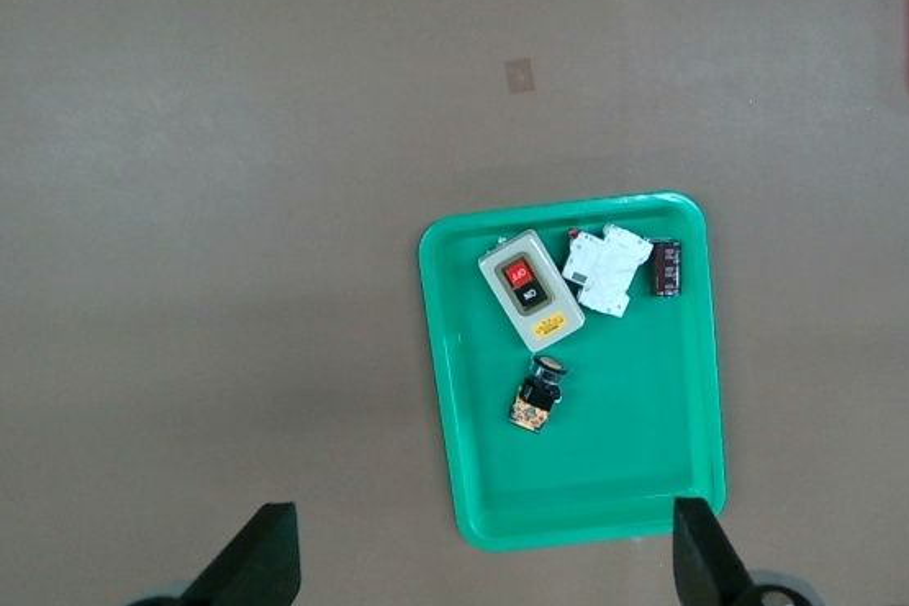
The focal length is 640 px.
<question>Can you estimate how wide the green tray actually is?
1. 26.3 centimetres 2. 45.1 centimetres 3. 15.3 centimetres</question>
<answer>1</answer>
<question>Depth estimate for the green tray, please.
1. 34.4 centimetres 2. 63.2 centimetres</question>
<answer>2</answer>
